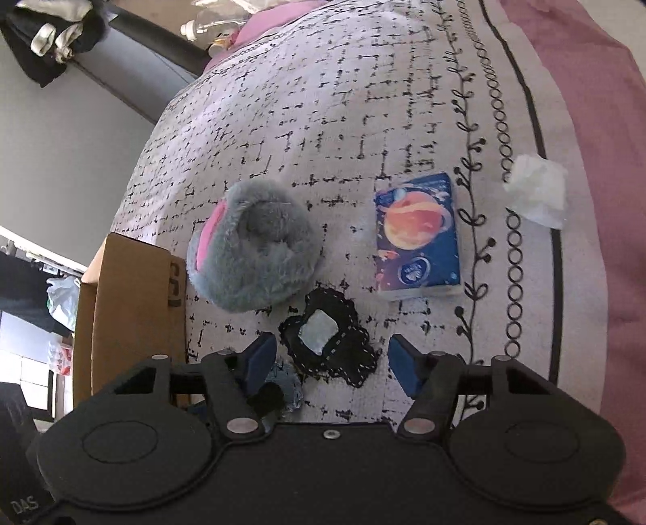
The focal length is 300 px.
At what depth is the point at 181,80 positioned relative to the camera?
111.8 cm

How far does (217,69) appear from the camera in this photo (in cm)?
49.7

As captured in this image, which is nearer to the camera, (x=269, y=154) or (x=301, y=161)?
(x=301, y=161)

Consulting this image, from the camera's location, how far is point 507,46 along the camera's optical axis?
19.6 cm

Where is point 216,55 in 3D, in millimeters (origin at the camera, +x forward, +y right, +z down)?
(662, -331, -607)

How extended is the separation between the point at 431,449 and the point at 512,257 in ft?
0.48

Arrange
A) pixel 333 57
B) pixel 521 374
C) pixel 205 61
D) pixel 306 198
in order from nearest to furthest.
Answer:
1. pixel 521 374
2. pixel 306 198
3. pixel 333 57
4. pixel 205 61

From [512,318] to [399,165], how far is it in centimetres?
13.3

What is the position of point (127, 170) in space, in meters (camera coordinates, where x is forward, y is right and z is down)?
(1.309, -1.114, -0.522)

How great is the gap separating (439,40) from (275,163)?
221mm

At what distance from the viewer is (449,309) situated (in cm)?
16.5

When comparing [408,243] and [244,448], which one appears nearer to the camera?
[244,448]

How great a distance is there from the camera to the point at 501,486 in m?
0.04

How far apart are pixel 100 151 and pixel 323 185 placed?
159.5cm

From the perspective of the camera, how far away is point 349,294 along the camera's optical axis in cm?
20.1

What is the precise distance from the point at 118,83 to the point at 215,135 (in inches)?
55.86

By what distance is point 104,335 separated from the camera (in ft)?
0.63

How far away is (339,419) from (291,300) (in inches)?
3.60

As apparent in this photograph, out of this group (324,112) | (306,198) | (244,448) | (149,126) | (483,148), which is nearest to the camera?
(244,448)

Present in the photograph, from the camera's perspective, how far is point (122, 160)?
1.27 m

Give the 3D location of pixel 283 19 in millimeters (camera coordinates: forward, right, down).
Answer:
(487, -106, -536)

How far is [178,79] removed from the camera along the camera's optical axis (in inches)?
43.61

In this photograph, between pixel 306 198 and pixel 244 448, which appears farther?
pixel 306 198
